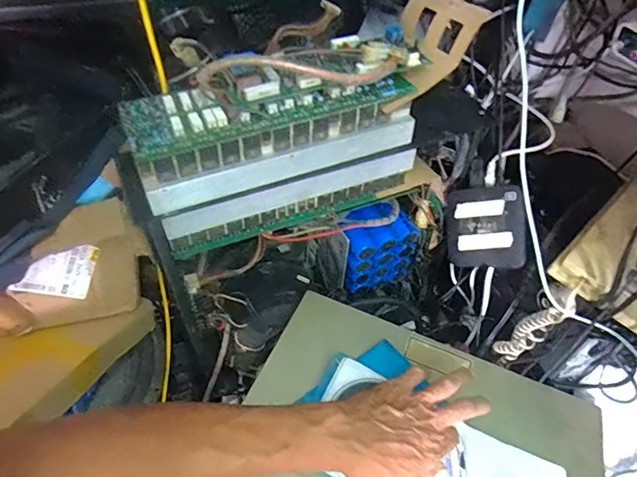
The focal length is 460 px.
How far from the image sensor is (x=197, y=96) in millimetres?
499

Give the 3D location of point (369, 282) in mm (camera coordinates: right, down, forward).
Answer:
(82, 71, 742)

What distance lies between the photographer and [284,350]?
60.4 cm

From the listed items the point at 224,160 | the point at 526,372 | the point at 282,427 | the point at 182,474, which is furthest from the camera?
the point at 526,372

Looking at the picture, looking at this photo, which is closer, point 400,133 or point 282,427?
point 282,427

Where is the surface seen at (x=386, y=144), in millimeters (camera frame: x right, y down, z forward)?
(82, -113, 558)

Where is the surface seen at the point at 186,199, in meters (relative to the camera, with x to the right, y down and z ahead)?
(-0.140, -0.041, 0.489)

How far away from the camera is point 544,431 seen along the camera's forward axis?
550 millimetres

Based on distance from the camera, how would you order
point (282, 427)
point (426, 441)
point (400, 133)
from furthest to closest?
point (400, 133), point (426, 441), point (282, 427)

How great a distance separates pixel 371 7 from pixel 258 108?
0.429 metres

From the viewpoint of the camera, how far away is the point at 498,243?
1.958ft

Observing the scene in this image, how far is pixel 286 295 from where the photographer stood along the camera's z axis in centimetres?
72.5

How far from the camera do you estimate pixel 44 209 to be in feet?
1.696

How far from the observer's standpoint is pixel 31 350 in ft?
1.781

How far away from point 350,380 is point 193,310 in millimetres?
242

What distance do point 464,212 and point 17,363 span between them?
1.912ft

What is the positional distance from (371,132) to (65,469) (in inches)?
16.96

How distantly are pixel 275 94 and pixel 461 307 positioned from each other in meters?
0.514

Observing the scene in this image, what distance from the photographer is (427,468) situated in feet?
1.461

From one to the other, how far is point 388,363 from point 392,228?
0.189 meters

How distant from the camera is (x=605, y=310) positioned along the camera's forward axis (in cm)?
44.0

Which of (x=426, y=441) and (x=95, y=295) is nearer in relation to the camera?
(x=426, y=441)
